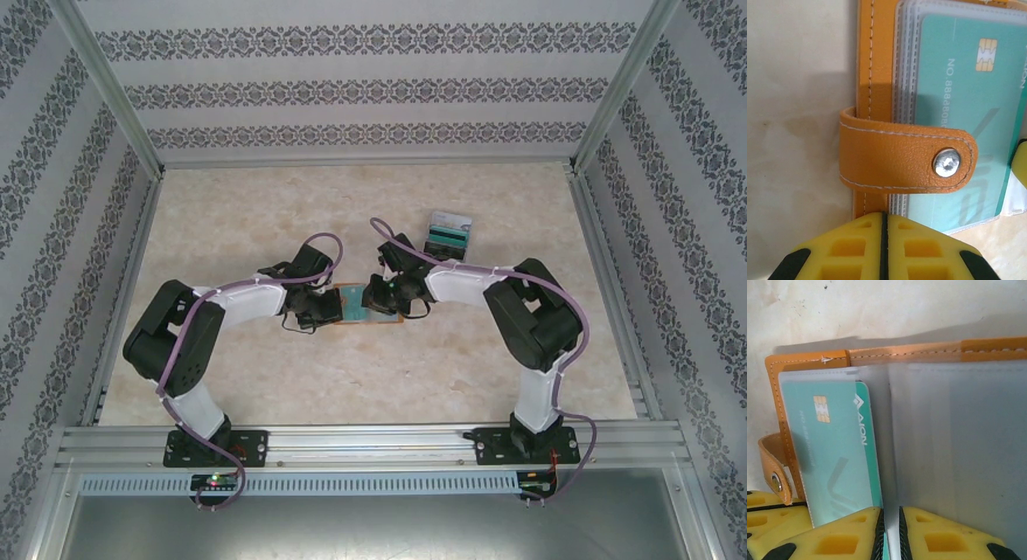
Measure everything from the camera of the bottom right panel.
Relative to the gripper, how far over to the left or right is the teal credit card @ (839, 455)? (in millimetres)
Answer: Roughly 21mm left for the teal credit card @ (839, 455).
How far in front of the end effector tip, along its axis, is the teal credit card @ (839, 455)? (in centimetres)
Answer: 1.3cm forward.
